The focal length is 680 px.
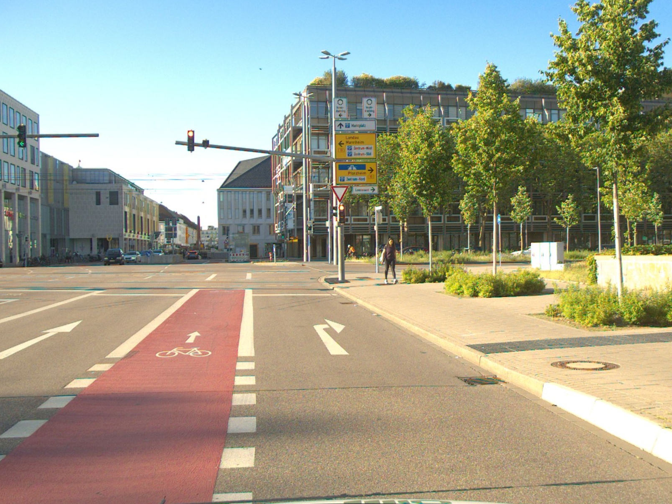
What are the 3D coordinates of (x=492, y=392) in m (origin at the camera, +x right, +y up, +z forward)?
(1.71, -1.46, 7.35)

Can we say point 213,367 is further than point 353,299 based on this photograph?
No

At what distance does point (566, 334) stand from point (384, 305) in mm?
7076

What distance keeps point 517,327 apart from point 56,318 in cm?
992

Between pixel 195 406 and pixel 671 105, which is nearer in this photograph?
pixel 195 406

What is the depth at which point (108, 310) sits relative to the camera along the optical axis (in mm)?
16854

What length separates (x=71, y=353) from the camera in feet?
33.8

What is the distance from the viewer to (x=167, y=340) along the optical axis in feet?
37.8

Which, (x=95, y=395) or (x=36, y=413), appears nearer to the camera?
(x=36, y=413)

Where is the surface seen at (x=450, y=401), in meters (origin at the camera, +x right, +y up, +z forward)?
(1.17, -1.46, 6.92)

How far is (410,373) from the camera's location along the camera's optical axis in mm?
8441

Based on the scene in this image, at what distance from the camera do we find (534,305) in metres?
15.5

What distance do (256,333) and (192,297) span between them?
30.6 ft

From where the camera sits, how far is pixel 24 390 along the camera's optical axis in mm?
7600

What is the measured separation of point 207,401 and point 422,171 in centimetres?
2011

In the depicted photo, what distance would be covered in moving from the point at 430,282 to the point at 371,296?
19.4ft

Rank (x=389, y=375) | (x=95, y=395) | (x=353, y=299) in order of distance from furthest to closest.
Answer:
(x=353, y=299) > (x=389, y=375) > (x=95, y=395)

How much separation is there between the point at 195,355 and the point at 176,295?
1225cm

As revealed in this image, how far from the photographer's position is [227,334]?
12.5 meters

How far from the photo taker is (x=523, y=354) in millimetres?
8924

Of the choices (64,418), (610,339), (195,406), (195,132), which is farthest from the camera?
(195,132)

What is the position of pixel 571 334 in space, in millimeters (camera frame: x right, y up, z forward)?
(3771, -1251, 10723)

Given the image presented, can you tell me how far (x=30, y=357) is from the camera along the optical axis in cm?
990
